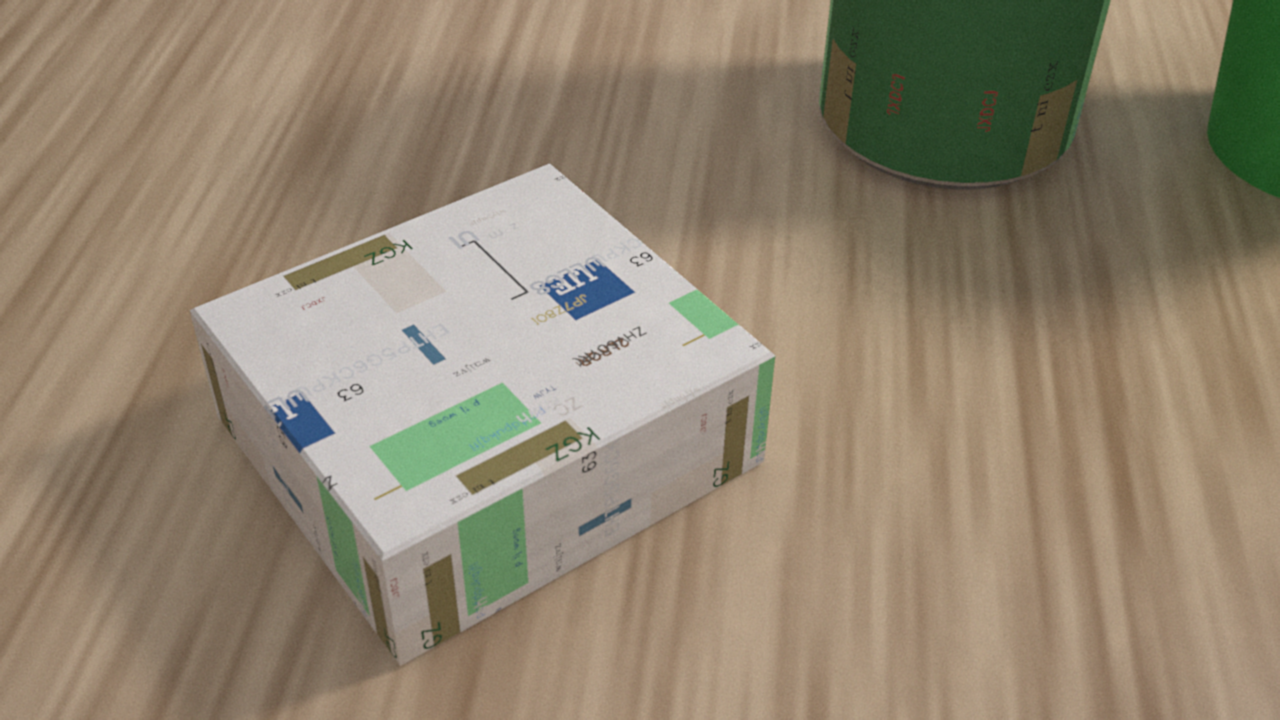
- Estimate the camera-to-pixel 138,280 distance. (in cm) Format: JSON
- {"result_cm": 32.4}
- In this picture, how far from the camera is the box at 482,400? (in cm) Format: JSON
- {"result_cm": 25.5}
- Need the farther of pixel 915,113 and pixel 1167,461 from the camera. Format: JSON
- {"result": "pixel 915,113"}
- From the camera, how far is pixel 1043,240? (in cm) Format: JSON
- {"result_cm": 34.0}
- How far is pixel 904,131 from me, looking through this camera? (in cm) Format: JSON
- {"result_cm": 34.3}
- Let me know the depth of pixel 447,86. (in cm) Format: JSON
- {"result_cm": 38.5}
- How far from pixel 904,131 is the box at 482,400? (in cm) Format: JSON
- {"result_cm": 14.1}
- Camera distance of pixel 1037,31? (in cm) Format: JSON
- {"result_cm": 32.1}
